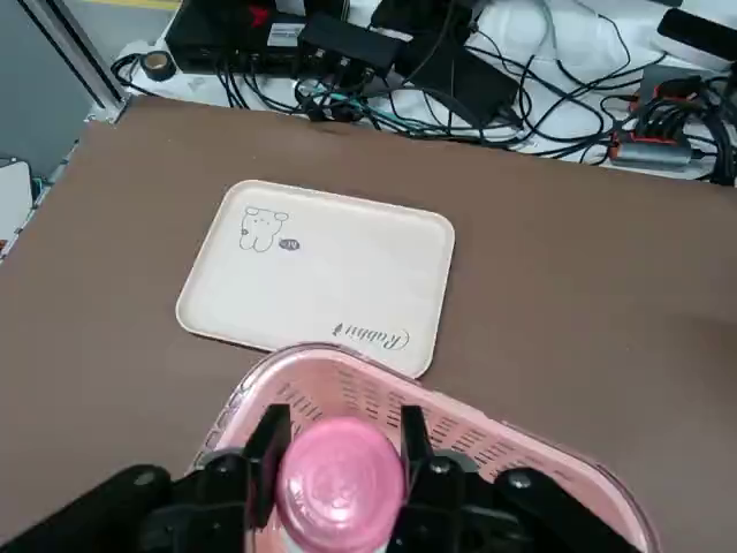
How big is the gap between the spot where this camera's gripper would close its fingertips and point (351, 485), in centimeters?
3.3

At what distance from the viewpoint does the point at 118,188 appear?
2.023ft

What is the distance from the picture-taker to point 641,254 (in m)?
0.550

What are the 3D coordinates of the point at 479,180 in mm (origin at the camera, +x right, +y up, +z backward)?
(147, 139, -603)

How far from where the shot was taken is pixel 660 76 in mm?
625

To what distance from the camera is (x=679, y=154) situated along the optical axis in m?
0.596

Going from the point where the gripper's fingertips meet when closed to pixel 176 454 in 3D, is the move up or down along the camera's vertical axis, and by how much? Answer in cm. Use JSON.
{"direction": "down", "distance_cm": 13.0}

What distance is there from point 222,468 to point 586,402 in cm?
46.5

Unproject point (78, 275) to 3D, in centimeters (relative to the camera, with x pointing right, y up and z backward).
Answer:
(-36.9, 0.9, -56.1)

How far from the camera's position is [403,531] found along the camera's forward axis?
3.08 inches

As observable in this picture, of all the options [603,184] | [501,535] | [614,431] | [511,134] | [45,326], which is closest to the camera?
[501,535]

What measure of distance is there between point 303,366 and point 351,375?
0.038 meters

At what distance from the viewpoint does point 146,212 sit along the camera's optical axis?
598mm

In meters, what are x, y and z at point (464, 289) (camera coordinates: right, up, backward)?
(0.113, -0.008, -0.538)

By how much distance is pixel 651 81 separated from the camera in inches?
24.73

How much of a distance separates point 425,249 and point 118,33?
2.209 feet

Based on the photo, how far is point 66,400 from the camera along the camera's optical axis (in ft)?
1.624

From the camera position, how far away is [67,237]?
0.586m

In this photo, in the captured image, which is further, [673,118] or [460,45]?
[460,45]

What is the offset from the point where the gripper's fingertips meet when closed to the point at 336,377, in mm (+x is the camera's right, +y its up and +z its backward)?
(-19, -25, -204)

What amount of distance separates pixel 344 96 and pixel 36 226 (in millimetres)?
456

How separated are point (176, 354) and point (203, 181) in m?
0.245

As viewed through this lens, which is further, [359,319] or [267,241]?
[267,241]

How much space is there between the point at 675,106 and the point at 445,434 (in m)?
0.564

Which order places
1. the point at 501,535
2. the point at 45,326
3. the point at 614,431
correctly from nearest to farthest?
1. the point at 501,535
2. the point at 614,431
3. the point at 45,326

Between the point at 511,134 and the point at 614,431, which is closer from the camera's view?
the point at 614,431

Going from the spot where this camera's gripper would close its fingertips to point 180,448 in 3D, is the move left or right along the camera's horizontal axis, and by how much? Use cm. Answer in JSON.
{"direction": "left", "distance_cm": 19.3}
